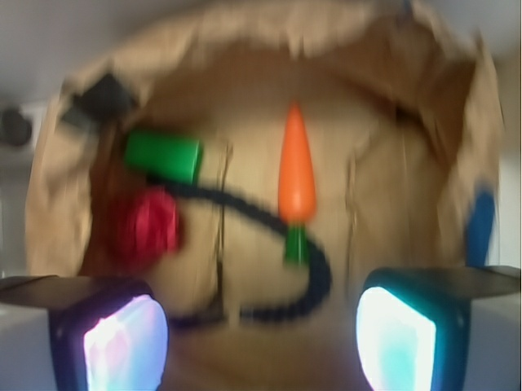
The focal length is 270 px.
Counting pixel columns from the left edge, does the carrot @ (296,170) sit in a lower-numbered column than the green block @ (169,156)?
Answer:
no
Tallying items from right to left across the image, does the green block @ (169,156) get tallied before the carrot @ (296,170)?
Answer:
no
